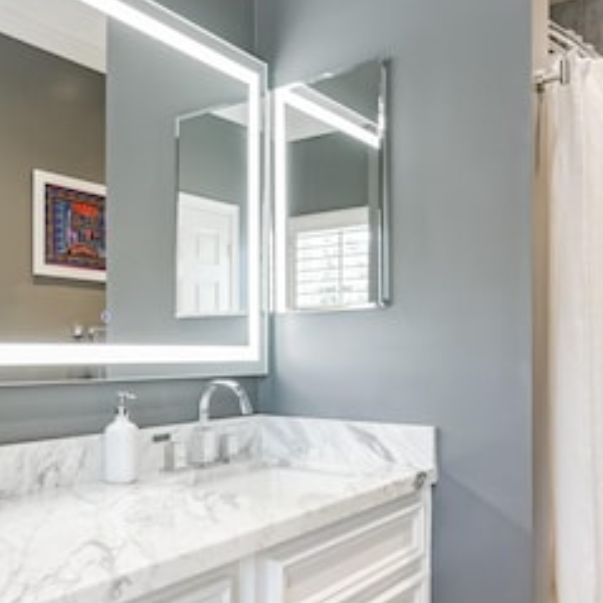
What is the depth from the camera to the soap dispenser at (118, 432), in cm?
158.7
